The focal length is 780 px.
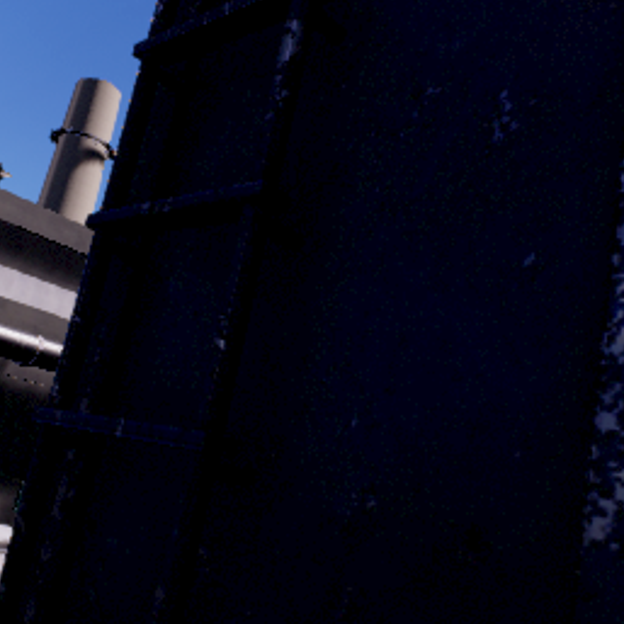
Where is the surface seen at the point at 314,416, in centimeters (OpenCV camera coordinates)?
(0, 21, 154)

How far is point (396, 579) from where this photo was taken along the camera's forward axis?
132 cm

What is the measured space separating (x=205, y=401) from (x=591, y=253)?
28.8 inches

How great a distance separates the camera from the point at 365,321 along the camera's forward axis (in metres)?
1.53

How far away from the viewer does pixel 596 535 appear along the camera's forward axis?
1.09 m

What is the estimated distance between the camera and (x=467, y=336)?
1371 millimetres

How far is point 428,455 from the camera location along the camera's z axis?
4.43 ft

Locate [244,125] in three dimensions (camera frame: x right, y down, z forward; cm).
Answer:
(-19, -48, 199)

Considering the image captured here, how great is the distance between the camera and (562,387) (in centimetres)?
123

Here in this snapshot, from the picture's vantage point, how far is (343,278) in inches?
63.1

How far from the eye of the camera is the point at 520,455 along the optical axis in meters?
1.24

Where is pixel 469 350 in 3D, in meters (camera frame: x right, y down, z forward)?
(0.26, 0.07, 1.36)

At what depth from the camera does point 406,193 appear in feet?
5.12
